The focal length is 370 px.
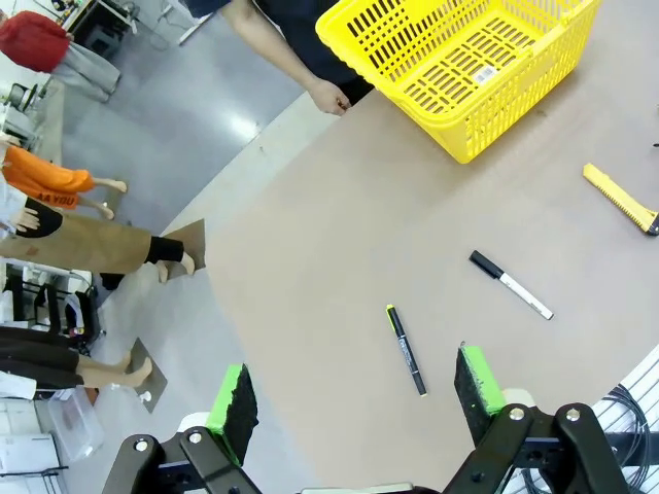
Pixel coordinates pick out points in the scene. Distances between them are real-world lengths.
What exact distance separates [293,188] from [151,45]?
3391 millimetres

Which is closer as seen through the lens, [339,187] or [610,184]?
[610,184]

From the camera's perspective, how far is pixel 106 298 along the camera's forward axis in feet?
7.49

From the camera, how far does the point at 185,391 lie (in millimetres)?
1756

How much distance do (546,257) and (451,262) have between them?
0.13 metres

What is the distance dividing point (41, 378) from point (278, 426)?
1.07 m

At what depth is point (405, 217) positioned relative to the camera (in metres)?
0.53

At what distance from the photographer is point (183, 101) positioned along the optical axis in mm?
2401

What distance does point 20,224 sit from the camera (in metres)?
1.07

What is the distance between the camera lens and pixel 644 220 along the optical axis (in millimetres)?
361

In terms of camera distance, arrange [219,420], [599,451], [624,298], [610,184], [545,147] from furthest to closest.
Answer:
[545,147]
[610,184]
[624,298]
[219,420]
[599,451]

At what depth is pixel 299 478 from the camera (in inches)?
55.30

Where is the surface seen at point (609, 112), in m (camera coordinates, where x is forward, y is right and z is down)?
(0.415, 0.421, -0.205)

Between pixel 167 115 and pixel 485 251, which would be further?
pixel 167 115

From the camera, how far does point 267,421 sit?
5.025ft

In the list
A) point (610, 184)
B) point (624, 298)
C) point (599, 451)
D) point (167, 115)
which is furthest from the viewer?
point (167, 115)

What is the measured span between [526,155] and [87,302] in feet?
9.21

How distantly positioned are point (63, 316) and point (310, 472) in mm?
2031

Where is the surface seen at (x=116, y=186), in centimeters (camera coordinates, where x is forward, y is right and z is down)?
(242.8, -155.4, -46.8)

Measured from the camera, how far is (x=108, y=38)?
3.31 m

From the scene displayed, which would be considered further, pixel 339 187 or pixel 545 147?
pixel 339 187

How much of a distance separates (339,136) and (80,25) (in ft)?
13.82

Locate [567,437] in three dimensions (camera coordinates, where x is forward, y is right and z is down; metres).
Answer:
(0.076, 0.064, 0.050)
